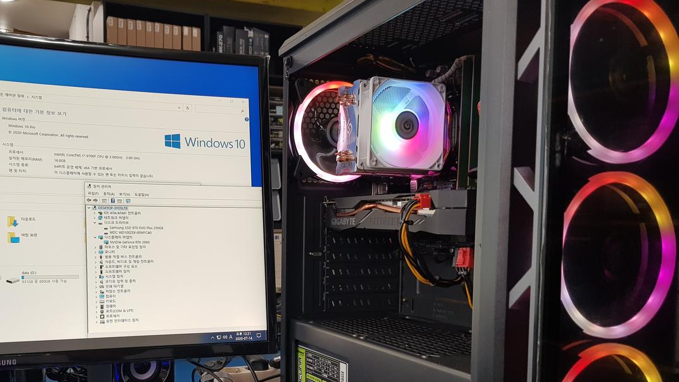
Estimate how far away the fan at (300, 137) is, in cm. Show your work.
Endpoints: (323, 83), (331, 183)
Real span ≈ 12.2 cm
Span in pixels = √((331 - 323)² + (183 - 83)²) = 100 px
Focal length ≈ 610 px
Depth = focal length · real span / span in pixels = 610 · 12.2 / 100 = 74.4 cm
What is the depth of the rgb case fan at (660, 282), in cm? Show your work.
Endpoints: (618, 171), (618, 339)
Real span ≈ 12.1 cm
Span in pixels = 339 - 171 = 168 px
Depth = focal length · real span / span in pixels = 610 · 12.1 / 168 = 43.9 cm
